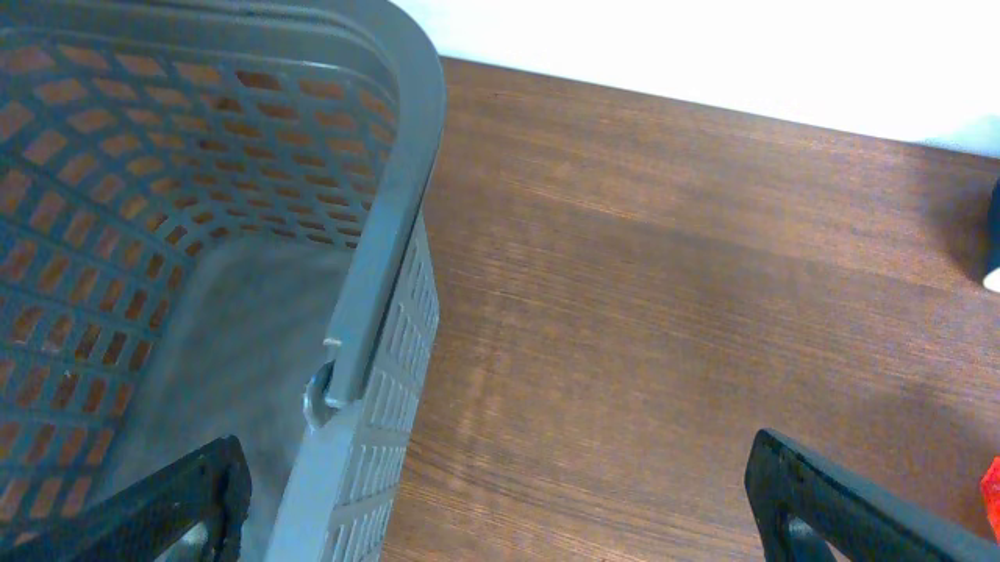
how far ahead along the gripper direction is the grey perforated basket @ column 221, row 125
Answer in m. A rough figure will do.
Looks like 0.26 m.
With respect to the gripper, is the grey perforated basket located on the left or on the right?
Left, that's it.
